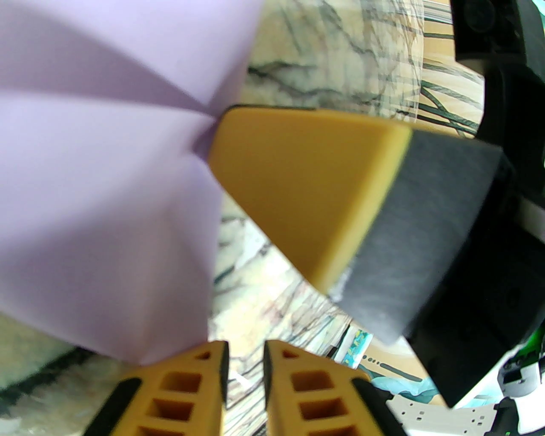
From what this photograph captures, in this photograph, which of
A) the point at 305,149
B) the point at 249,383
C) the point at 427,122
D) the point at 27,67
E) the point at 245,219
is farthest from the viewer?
the point at 427,122

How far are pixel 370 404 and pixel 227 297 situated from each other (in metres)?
0.06

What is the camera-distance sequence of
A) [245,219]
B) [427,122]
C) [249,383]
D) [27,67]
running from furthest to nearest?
[427,122], [249,383], [245,219], [27,67]

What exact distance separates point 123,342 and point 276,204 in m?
0.05

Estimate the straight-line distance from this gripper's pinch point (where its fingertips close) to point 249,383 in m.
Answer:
0.09

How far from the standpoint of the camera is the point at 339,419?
45mm

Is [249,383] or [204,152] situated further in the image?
[249,383]

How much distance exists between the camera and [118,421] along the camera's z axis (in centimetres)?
4.3

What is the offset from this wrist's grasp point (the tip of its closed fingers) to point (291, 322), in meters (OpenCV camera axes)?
(0.034, 0.028, 0.081)

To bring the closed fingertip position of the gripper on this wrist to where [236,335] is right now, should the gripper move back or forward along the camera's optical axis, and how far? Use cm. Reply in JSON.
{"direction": "forward", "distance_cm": 2.3}

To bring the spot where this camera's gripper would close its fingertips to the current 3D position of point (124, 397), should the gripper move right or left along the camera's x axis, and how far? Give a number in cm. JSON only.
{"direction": "left", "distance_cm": 2.4}

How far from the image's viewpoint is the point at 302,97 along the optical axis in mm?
96

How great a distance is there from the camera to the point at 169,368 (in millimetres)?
68

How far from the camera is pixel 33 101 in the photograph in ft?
0.10

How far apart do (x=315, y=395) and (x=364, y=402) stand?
0.041 feet

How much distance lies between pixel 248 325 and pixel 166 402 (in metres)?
0.07

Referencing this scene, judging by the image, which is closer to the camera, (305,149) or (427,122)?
(305,149)

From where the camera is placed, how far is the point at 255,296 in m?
0.12

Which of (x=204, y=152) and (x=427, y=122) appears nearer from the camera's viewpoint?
(x=204, y=152)

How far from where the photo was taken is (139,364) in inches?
2.77

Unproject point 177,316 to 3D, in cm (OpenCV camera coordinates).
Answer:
(-2.1, 3.2, 7.8)

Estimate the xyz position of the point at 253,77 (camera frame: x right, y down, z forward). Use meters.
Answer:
(0.002, -0.037, 0.072)

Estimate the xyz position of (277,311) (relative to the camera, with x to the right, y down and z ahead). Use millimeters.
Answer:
(17, 54, 144)

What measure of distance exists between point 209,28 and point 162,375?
3.44 inches

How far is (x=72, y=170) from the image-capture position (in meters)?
0.04

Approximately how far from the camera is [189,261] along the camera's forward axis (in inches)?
2.97
